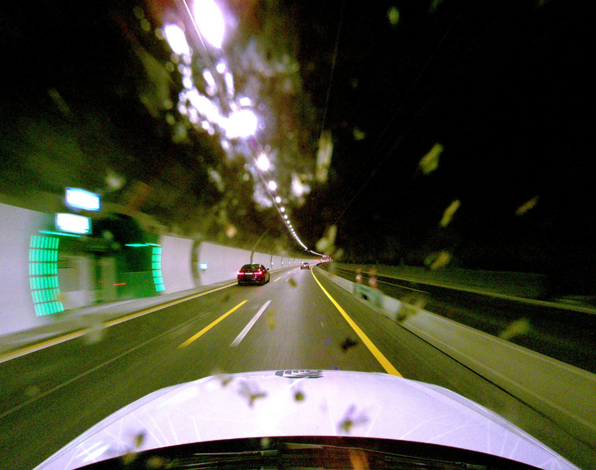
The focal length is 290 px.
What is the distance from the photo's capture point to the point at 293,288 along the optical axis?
16.6m

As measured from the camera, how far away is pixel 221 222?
2163 cm

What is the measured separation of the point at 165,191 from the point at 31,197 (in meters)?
5.58

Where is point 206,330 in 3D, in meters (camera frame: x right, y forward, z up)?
(-2.10, 6.47, -2.17)

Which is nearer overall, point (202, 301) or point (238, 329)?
point (238, 329)

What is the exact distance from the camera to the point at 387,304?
7.77m

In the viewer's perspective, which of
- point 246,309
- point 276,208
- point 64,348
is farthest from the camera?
point 276,208

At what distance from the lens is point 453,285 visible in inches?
628

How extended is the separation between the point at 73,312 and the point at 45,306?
2196 millimetres

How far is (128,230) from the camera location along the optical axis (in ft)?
40.5

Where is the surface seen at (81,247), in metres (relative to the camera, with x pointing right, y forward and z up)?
(-8.12, 10.75, -0.49)

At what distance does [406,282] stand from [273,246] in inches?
1437

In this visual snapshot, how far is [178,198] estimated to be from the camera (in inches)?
548

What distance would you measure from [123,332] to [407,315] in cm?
638

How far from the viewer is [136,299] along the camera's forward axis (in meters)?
12.4

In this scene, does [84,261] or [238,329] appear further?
[84,261]

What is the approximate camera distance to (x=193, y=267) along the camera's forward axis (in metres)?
18.6

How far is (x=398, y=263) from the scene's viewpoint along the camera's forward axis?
29.8 m

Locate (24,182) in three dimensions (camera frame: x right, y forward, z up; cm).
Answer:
(-646, 689, 120)

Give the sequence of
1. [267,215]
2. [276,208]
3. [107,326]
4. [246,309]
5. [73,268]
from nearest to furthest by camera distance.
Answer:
1. [107,326]
2. [246,309]
3. [73,268]
4. [276,208]
5. [267,215]

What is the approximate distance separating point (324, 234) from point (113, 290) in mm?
57363

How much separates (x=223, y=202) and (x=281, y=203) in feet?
36.5

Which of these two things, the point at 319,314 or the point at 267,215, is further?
the point at 267,215
